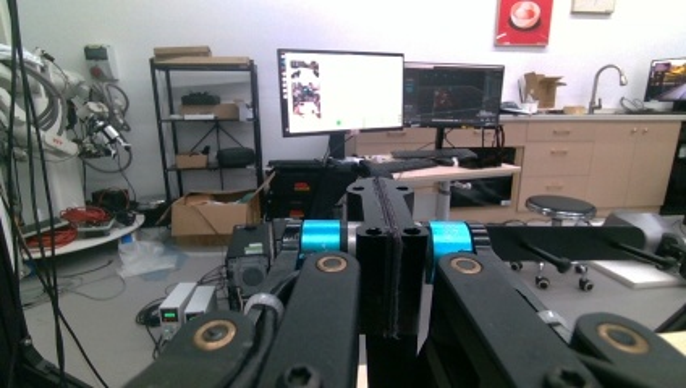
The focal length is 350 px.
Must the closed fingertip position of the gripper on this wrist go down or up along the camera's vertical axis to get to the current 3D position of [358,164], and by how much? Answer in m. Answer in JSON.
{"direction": "up", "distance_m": 0.137}

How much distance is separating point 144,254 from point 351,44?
2.153 metres

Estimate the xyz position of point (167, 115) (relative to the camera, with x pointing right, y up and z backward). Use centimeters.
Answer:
(-139.6, 62.4, -277.7)

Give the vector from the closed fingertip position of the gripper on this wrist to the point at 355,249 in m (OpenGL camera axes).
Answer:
(-0.007, -0.007, 0.025)

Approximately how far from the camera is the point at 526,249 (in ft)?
0.742

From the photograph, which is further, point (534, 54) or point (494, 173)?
point (534, 54)

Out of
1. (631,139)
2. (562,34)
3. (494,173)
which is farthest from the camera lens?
(562,34)

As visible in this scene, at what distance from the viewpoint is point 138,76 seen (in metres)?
2.698

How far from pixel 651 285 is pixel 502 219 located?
1.035 metres

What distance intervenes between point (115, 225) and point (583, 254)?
2.698 meters

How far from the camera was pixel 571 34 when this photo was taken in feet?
9.848

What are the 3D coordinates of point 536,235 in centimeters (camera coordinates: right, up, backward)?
(12.5, -2.7, -22.7)

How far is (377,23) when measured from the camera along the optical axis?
280.8 cm

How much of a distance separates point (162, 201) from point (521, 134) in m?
2.793

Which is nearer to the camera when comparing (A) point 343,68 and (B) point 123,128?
(A) point 343,68

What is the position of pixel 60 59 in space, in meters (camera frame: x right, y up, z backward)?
(-2.105, 1.008, -2.596)

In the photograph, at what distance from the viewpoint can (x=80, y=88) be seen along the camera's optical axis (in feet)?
7.895

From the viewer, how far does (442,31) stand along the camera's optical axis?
2882 mm

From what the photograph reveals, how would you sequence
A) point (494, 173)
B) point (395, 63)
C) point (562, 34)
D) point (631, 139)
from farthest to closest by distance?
point (562, 34), point (631, 139), point (395, 63), point (494, 173)

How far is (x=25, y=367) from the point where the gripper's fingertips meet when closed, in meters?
1.138

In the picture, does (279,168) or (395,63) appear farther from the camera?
(279,168)

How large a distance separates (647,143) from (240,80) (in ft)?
10.804

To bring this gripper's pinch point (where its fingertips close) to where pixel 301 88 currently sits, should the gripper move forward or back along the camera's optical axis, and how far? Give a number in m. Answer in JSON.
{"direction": "forward", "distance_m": 1.393}

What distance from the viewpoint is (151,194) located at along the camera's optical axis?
285.8 cm

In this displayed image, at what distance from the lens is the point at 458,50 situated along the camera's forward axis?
9.625 feet

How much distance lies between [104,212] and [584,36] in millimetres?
3984

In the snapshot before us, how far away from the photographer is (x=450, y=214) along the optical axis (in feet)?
8.943
